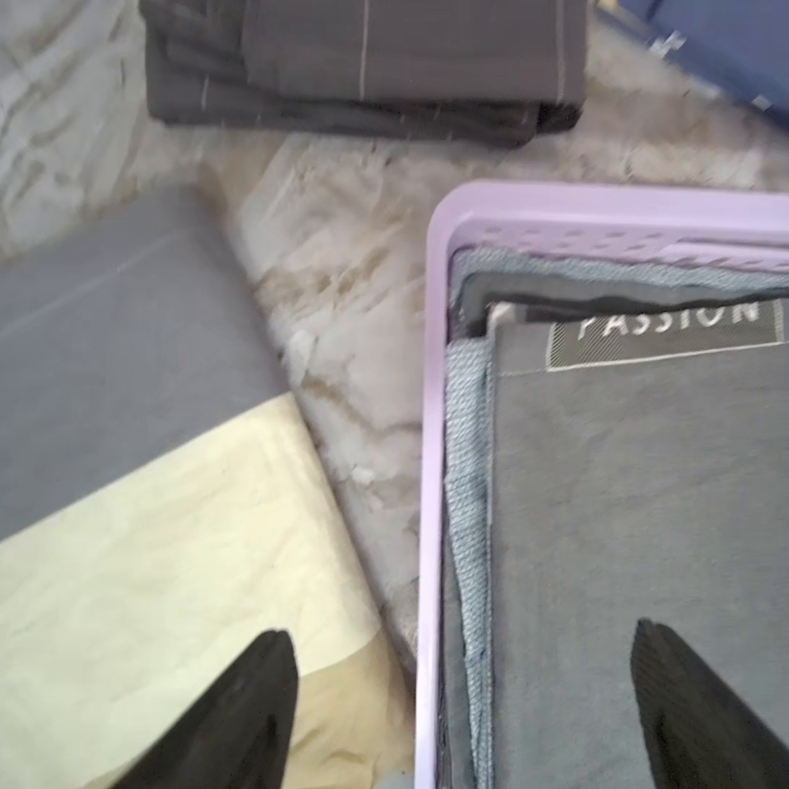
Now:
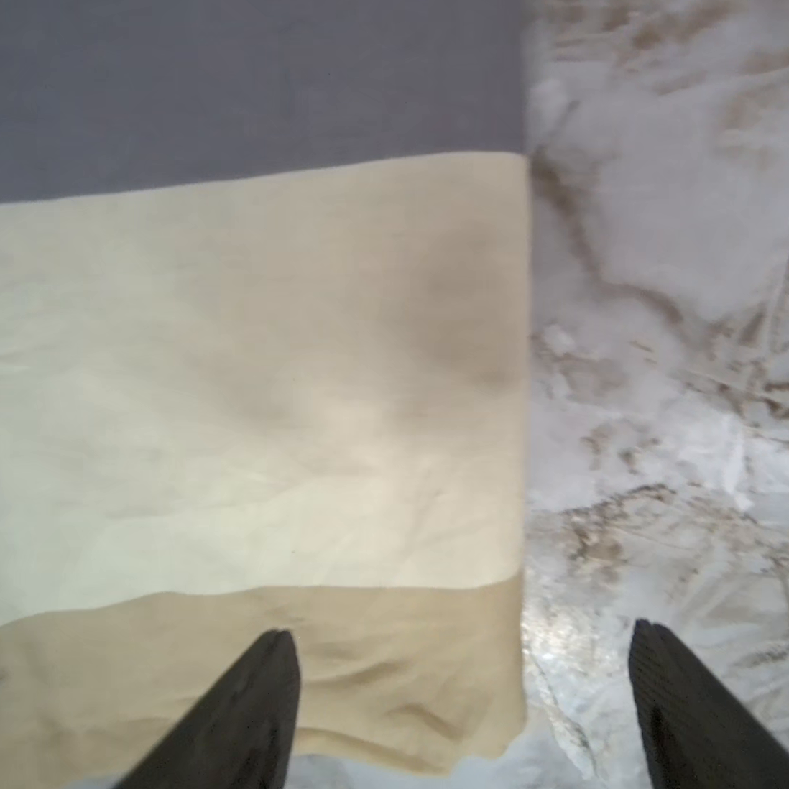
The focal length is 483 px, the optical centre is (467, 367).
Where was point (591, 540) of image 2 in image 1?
hidden
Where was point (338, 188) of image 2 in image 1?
[191, 447]
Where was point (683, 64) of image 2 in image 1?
[371, 291]
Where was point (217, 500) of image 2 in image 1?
[179, 665]
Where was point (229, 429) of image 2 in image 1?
[172, 616]
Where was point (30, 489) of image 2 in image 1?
[61, 703]
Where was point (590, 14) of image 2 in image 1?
[307, 288]
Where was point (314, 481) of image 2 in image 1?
[237, 628]
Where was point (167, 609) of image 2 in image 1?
hidden
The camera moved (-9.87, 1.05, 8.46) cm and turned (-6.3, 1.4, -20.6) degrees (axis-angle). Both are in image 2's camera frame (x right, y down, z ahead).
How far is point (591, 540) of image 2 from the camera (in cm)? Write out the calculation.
Same point in image 1: hidden, so can't triangulate
Depth ≈ 17.1 cm
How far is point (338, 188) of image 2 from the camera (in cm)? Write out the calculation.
Same point in image 1: (191, 447)
Lens distortion: small, but non-square pixels can throw off triangulation
Depth ≈ 14.1 cm
